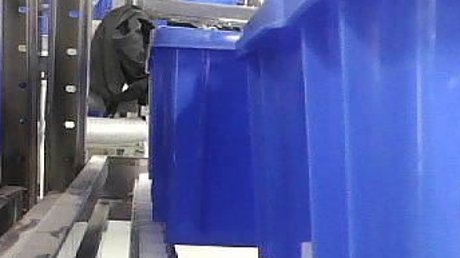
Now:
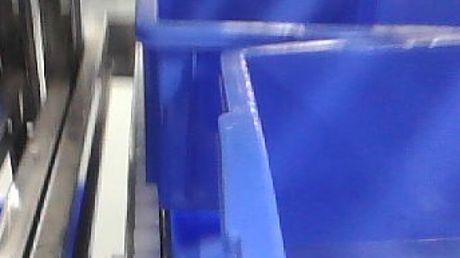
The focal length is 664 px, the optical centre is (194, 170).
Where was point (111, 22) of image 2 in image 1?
[114, 156]
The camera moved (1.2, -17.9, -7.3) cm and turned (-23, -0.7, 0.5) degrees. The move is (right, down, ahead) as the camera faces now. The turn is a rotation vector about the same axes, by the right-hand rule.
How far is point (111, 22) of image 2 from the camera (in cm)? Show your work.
In image 1: (114, 156)
Lens distortion: small
Without the rotation = (114, 156) rotated by (23, 0.7, -0.5) degrees = (114, -128)
Parallax in y = -128 - 22 = -150 px
Pixels from centre = -128 - 170 = -298 px
Depth = (focal length * move down - pixels from centre * move ahead) / parallax = (664 * (-17.9) - (-298) * (-7.3)) / (-150) = (-11885.6 - 2175.4) / (-150) = -14061 / (-150) = 93.7 cm
